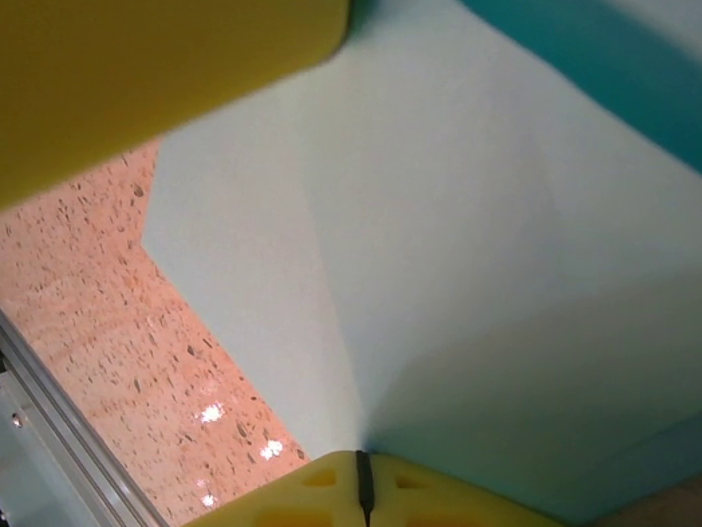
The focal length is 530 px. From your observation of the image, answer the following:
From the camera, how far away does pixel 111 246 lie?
0.468ft

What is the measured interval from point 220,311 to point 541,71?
0.08 meters

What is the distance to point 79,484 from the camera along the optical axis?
0.899 feet

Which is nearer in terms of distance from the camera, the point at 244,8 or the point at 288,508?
the point at 244,8

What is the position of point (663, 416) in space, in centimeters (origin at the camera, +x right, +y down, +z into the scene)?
(3.3, 1.6, 5.3)

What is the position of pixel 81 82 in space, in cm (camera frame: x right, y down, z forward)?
(-1.7, -1.1, 3.3)

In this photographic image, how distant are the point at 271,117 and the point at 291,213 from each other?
0.01 m

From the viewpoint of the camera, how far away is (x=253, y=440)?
121mm

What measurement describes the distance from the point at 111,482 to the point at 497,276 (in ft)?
0.76

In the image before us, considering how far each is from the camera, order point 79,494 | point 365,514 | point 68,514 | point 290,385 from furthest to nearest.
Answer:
point 68,514 > point 79,494 > point 290,385 > point 365,514

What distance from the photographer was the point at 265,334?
103mm

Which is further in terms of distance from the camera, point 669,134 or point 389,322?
point 389,322

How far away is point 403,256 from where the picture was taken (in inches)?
2.84

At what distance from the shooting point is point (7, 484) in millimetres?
526

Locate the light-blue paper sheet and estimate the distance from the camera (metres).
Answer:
(496, 255), 0.062 metres

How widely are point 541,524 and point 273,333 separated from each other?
0.187 ft

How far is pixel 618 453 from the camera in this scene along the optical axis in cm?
5.8

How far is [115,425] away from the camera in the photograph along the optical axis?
197 mm
